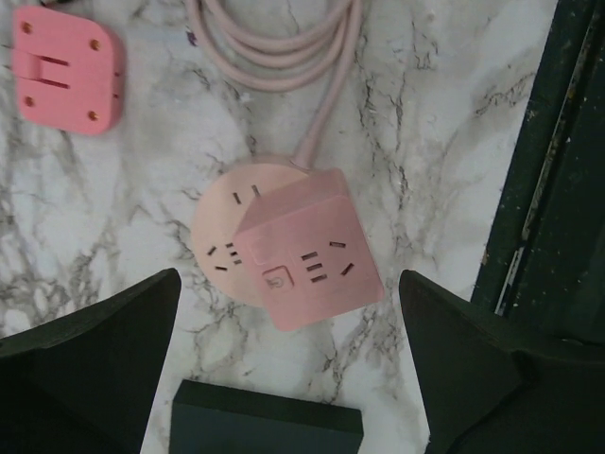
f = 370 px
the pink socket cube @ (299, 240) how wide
Edge to edge, the pink socket cube @ (299, 240) spans 5.8 cm.
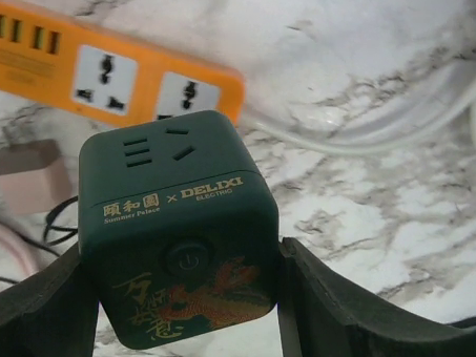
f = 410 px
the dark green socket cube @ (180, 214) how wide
Edge to edge, the dark green socket cube @ (180, 214) spans 5.4 cm.
